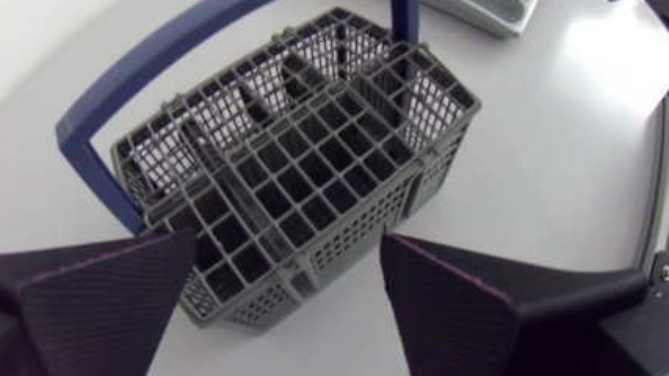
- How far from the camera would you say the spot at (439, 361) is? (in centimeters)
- 6.7 centimeters
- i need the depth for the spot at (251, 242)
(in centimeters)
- 18.3 centimeters
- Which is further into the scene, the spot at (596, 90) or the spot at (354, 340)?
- the spot at (596, 90)
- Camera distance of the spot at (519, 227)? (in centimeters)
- 29.8 centimeters
